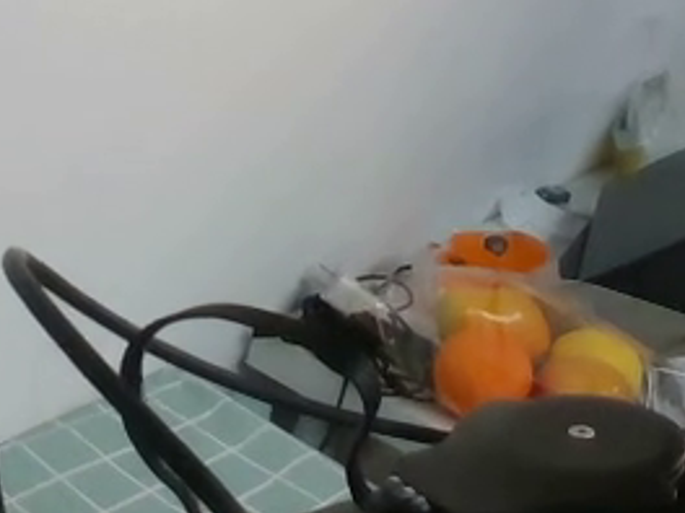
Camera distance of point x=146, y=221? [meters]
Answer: I'd say 1.040 meters.
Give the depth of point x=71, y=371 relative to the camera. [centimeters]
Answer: The depth is 105.4 centimeters.
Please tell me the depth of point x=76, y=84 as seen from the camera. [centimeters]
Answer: I'd say 90.5 centimeters.
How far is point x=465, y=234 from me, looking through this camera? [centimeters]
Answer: Looks like 142.6 centimeters.
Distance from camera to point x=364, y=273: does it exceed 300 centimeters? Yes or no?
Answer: No.
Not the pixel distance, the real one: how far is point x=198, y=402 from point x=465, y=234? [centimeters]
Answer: roughly 35.3 centimeters
